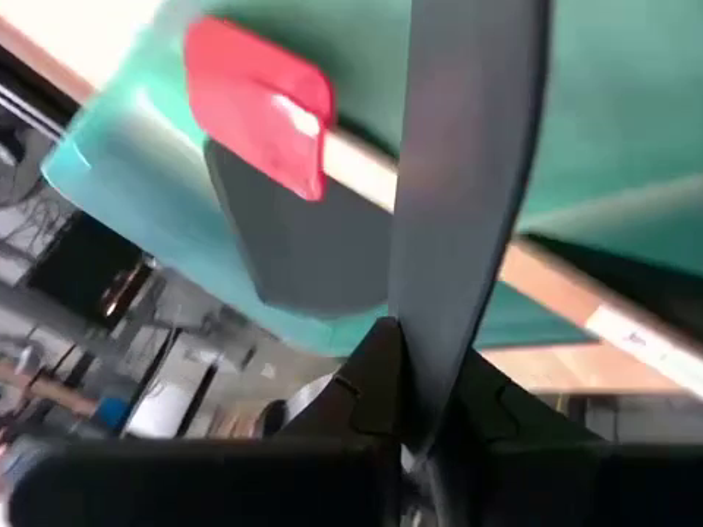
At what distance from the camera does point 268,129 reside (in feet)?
0.674

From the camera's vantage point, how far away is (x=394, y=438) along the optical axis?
2.36 inches

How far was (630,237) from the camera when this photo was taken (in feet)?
0.723

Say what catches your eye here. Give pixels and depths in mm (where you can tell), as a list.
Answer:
- red-headed spatula (259,103): 199 mm
- black spatula (467,176)

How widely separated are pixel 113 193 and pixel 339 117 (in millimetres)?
123

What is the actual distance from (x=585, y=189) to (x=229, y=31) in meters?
0.167

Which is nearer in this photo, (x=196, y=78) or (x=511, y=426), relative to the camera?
(x=511, y=426)

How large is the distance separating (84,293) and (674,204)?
8.781 ft

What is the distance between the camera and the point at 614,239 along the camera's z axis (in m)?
0.225

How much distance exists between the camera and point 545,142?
0.197m

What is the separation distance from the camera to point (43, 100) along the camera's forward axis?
0.275 m

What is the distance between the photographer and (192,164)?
28.1cm

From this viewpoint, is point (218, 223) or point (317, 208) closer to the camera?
point (317, 208)

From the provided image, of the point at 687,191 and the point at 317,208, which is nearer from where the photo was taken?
the point at 687,191

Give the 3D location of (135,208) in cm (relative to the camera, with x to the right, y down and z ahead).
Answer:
(-11.4, -2.9, 25.5)

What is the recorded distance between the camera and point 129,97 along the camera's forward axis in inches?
10.02

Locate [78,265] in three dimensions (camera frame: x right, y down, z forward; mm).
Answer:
(-1377, 12, 2429)

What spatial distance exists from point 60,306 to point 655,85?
2676 mm
